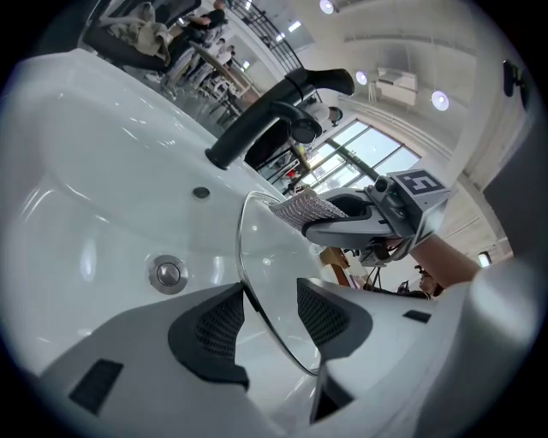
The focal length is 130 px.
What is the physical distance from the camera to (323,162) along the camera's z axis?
474.5 cm

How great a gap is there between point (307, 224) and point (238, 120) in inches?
6.53

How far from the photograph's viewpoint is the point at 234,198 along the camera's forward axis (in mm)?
188

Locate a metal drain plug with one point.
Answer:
(167, 273)

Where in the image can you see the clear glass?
[265,257]

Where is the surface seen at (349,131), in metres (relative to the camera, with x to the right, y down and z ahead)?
(3.402, -3.615, 4.451)

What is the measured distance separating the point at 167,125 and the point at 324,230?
23.4cm

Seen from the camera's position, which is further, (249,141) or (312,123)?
(249,141)

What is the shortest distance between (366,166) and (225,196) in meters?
5.034

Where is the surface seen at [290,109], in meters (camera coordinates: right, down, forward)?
(0.021, -0.113, 0.113)

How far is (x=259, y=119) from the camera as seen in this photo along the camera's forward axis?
14.5cm

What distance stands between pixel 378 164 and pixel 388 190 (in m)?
4.985

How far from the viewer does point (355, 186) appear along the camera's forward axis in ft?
12.094

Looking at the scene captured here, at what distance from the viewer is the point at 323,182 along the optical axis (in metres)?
4.483

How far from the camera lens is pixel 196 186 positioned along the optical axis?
0.481 feet

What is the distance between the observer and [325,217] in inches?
5.42

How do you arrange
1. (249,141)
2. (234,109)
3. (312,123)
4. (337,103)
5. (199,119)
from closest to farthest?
1. (312,123)
2. (249,141)
3. (199,119)
4. (234,109)
5. (337,103)

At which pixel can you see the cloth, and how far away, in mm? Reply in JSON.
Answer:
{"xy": [300, 205], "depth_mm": 128}

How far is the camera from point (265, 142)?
1.491 m

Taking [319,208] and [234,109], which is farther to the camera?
[234,109]
